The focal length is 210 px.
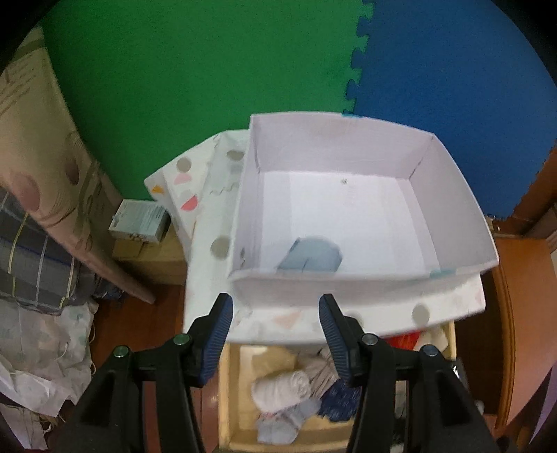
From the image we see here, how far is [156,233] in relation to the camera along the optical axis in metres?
0.53

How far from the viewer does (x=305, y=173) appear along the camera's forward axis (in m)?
0.33

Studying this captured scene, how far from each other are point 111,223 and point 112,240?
0.06 meters

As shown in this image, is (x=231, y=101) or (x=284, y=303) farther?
(x=231, y=101)

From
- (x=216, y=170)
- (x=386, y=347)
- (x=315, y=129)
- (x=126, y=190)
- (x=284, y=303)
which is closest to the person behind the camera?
(x=386, y=347)

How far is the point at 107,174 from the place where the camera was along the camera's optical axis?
467mm

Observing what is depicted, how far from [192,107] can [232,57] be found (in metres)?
0.14

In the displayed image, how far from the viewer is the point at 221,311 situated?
0.10 m

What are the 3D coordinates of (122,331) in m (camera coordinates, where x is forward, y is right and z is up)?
(0.644, -0.612, -0.369)

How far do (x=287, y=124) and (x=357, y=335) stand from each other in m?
0.27

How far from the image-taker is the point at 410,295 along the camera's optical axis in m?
0.22

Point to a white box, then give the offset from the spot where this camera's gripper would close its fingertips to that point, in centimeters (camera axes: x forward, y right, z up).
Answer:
(453, 223), offset (10.5, 26.2, 5.8)

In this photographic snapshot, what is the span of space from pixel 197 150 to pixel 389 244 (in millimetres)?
375

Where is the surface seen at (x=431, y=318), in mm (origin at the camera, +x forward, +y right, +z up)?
(218, 210, -106)

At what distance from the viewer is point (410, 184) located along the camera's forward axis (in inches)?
12.92

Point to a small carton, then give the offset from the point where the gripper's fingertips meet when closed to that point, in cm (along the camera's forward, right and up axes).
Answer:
[139,223], offset (40.1, -39.1, 8.0)

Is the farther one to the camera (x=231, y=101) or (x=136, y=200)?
(x=136, y=200)

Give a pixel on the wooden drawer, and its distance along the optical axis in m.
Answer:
(225, 383), 0.251 m

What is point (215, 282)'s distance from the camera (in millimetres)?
254

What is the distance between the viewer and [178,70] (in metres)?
0.28
